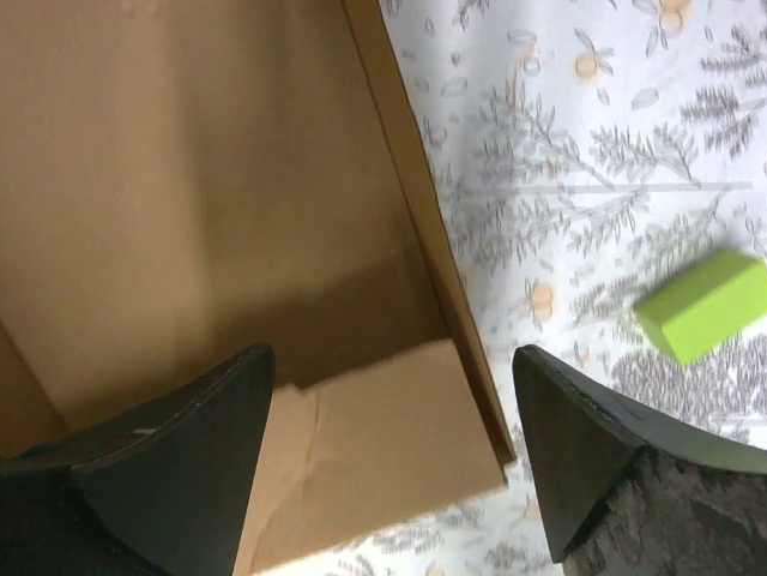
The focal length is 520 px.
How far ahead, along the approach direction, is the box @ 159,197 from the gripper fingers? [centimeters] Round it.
8

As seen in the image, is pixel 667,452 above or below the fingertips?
below

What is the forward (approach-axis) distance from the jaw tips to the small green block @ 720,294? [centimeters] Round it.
6

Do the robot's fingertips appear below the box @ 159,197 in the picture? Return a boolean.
true

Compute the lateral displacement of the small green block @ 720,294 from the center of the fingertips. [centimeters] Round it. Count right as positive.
14

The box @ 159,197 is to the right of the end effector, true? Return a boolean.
false

